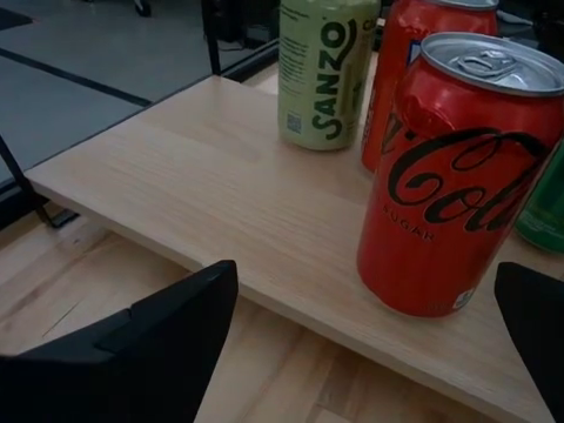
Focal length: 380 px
The breadth of the red Coca-Cola can is about 0.059 meters.
The longest measurement of the red Coca-Cola can is around 0.128 meters.
